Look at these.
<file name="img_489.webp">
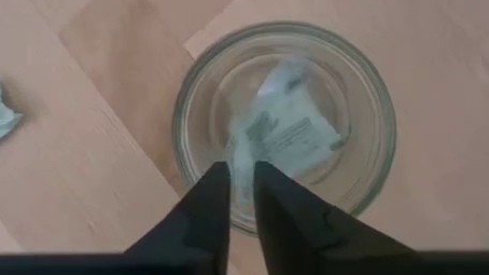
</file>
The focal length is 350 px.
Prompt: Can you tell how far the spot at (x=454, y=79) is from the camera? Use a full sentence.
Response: Along the camera's viewing axis, the spot at (x=454, y=79) is 153 millimetres out.

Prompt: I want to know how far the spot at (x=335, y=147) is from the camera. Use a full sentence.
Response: The distance from the camera to the spot at (x=335, y=147) is 148 millimetres.

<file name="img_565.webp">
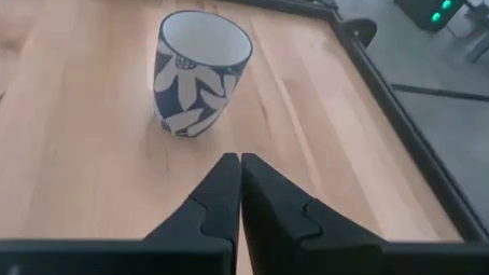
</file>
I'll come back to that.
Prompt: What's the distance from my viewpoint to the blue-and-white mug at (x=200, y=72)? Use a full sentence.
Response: In this image, the depth of the blue-and-white mug at (x=200, y=72) is roughly 287 millimetres.

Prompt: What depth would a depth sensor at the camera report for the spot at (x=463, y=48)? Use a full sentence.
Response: The spot at (x=463, y=48) is at a depth of 3426 millimetres.

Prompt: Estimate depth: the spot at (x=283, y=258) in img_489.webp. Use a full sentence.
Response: Measured from the camera, the spot at (x=283, y=258) in img_489.webp is 79 millimetres away.

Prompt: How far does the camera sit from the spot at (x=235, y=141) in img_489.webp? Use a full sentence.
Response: The spot at (x=235, y=141) in img_489.webp sits 152 millimetres from the camera.

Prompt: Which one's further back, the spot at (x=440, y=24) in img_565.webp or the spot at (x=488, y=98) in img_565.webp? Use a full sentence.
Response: Of the spot at (x=440, y=24) in img_565.webp and the spot at (x=488, y=98) in img_565.webp, the more remote from the camera is the spot at (x=440, y=24) in img_565.webp.

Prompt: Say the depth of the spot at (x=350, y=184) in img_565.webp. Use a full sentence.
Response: The spot at (x=350, y=184) in img_565.webp has a depth from the camera of 403 millimetres.

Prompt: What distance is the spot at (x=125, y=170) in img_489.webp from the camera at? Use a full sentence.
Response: The spot at (x=125, y=170) in img_489.webp appears at a camera distance of 171 millimetres.

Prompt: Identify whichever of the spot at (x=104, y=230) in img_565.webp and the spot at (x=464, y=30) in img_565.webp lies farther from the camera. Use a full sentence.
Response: Of the spot at (x=104, y=230) in img_565.webp and the spot at (x=464, y=30) in img_565.webp, the more distant from the viewpoint is the spot at (x=464, y=30) in img_565.webp.

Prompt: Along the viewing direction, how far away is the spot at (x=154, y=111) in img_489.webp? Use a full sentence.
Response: From where the picture was taken, the spot at (x=154, y=111) in img_489.webp is about 166 millimetres away.

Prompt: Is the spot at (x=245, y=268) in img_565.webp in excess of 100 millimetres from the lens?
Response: Yes.

